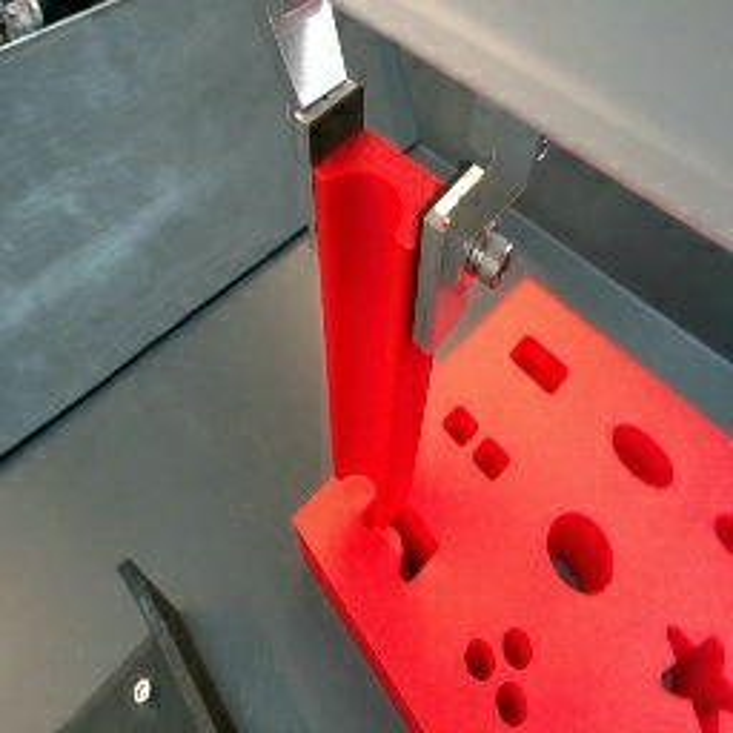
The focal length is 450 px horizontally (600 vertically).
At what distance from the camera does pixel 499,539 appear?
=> I'd say 25 cm.
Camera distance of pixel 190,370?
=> 38 cm.
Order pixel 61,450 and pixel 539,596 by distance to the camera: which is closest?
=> Pixel 539,596 is nearer the lens.
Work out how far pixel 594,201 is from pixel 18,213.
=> Around 49 cm, point to point.
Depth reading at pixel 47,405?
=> It's 36 cm away.
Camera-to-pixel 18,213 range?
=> Estimated at 35 cm.
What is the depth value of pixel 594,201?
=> I'd estimate 40 cm.
